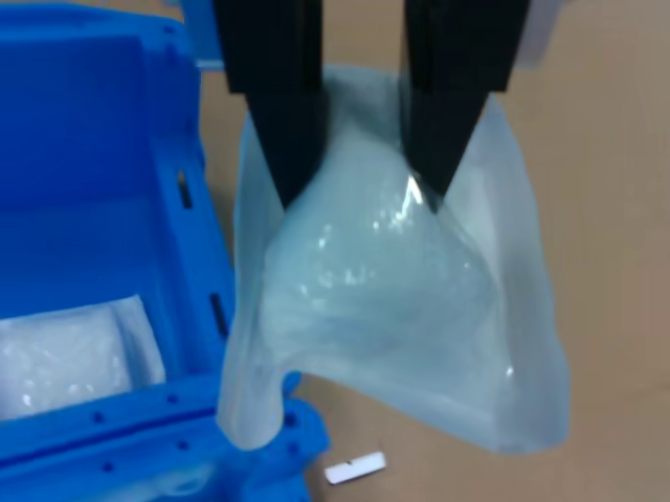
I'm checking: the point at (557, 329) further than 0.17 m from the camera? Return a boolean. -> True
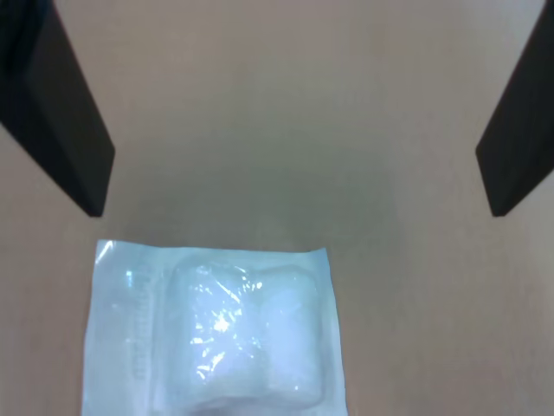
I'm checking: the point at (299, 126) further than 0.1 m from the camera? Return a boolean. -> True
